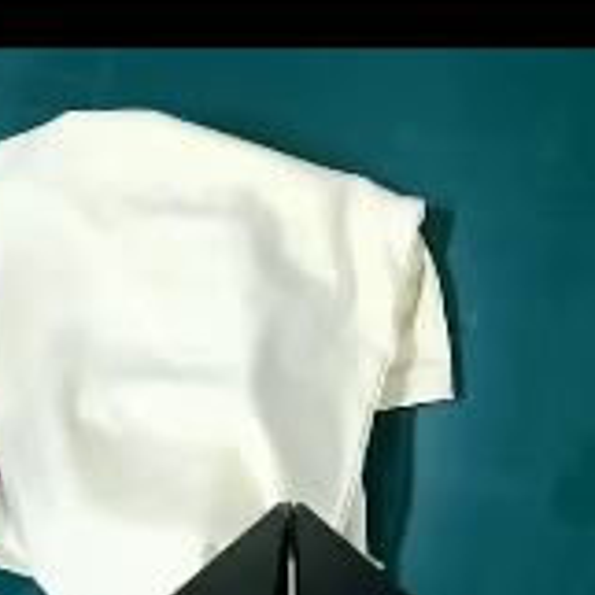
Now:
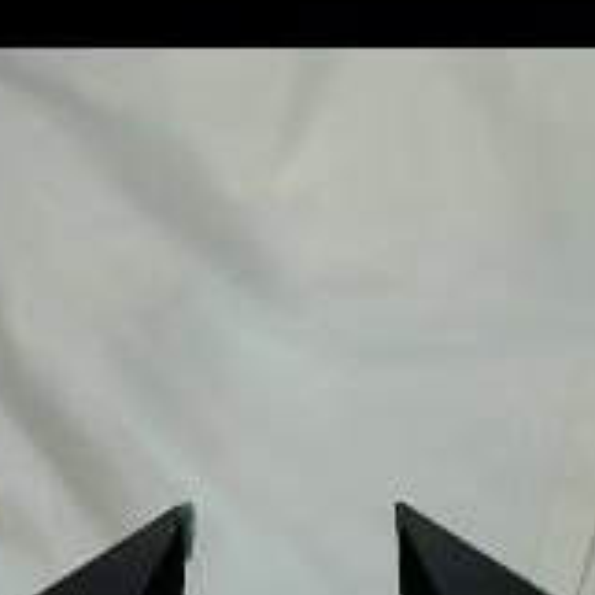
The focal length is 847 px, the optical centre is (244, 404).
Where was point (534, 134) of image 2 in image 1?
out of view
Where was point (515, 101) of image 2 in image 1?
out of view
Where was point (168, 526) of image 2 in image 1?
on the gripper
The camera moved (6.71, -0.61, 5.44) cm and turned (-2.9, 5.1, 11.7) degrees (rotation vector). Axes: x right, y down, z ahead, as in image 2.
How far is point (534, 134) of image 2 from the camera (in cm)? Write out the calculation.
In image 1: out of view, so can't triangulate
Depth by eye ≈ 30.8 cm
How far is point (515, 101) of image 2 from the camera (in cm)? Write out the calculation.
In image 1: out of view, so can't triangulate
Depth by eye ≈ 30.9 cm
